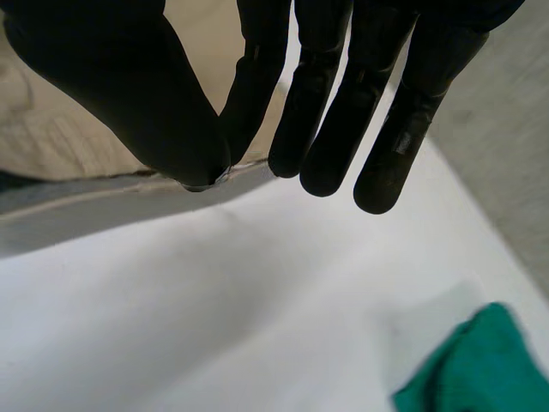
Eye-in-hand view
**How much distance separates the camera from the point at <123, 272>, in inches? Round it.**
About 10 in.

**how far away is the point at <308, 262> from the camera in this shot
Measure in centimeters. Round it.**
About 34 cm.

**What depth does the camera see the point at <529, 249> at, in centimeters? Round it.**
About 58 cm.

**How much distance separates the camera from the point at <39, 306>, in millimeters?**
About 208 mm.

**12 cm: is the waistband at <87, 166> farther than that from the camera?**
Yes.

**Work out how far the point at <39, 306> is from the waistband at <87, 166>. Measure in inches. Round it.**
About 4 in.

